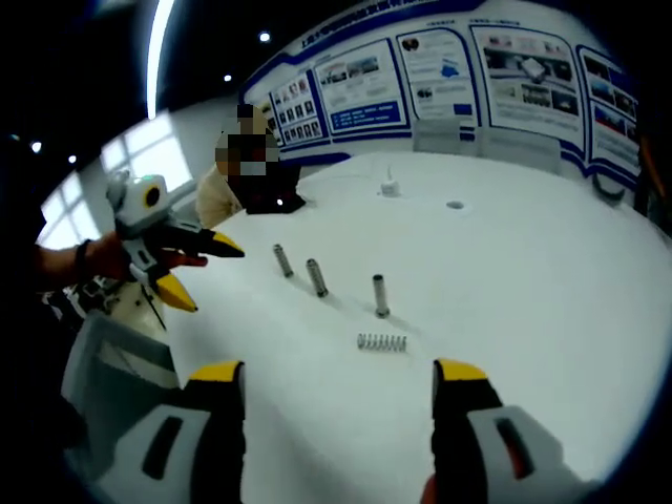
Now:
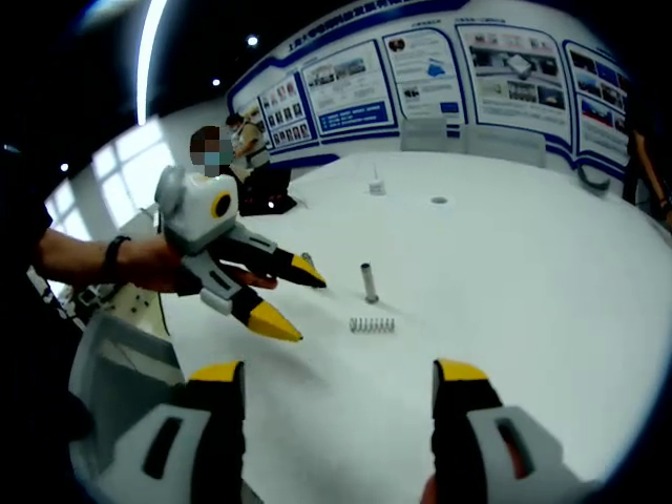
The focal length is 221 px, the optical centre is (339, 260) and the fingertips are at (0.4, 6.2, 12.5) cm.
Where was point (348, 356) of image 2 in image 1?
[353, 374]
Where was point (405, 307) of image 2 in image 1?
[417, 320]
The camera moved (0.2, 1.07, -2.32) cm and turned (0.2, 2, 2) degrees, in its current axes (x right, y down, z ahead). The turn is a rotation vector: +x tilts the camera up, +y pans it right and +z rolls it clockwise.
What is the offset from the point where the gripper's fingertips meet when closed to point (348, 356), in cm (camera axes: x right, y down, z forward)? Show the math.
Same point in image 1: (353, 374)
Lens distortion: too large to triangulate
Depth by eye ≈ 22.2 cm
Right of the camera ≈ 0.9 cm
Down from the camera ≈ 10.4 cm
Offset = (right, down, depth) − fingertips = (0.9, 10.4, 22.2) − (0.4, 6.2, 12.5) = (0.5, 4.2, 9.7) cm
If I closed now, would that point be between the fingertips? no
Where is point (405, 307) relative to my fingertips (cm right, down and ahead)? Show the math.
Same point in image 1: (417, 320)
Lens distortion: too large to triangulate
Depth by eye ≈ 25.8 cm
Right of the camera ≈ 8.1 cm
Down from the camera ≈ 5.7 cm
Offset = (right, down, depth) − fingertips = (8.1, 5.7, 25.8) − (0.4, 6.2, 12.5) = (7.7, -0.5, 13.3) cm
If I closed now, would that point be between the fingertips? no
